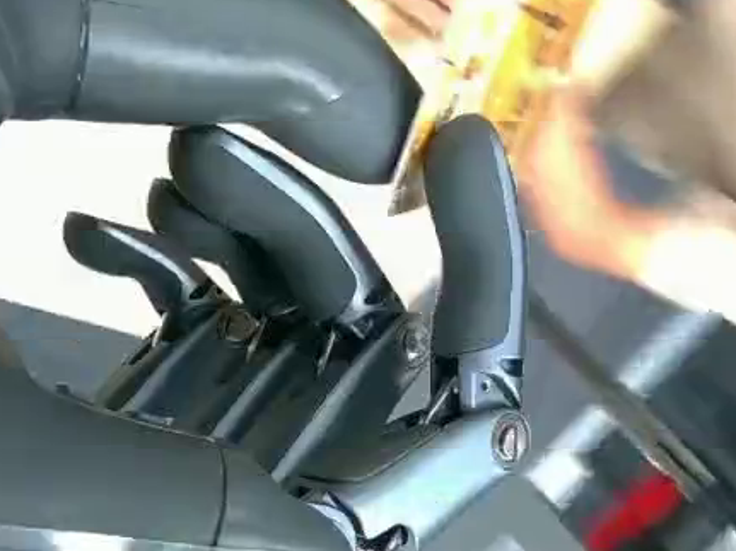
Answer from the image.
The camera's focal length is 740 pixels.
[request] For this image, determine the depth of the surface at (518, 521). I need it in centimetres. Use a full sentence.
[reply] In camera coordinates, the surface at (518, 521) has a depth of 99.0 centimetres.
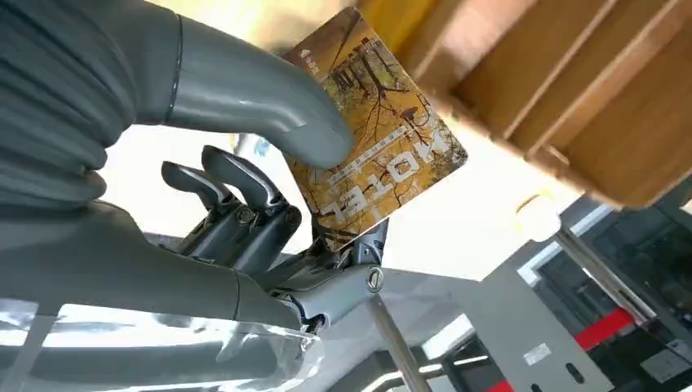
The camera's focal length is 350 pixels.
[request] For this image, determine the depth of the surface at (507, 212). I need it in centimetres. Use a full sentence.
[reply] In camera coordinates, the surface at (507, 212) has a depth of 47.5 centimetres.
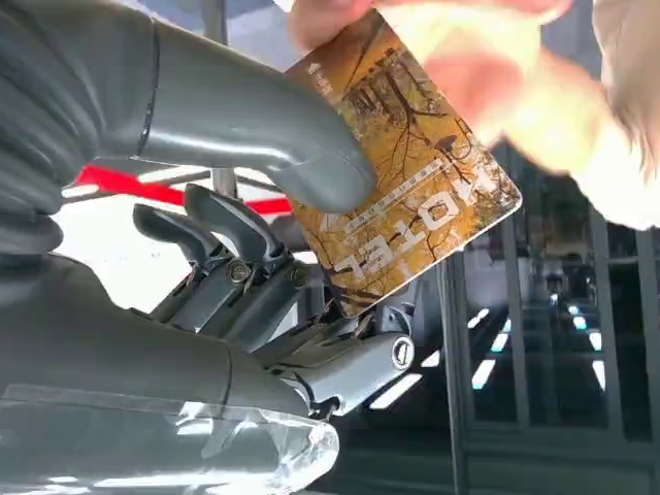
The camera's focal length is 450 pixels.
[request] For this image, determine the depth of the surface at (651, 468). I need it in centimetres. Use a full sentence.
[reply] In camera coordinates, the surface at (651, 468) has a depth of 284.8 centimetres.
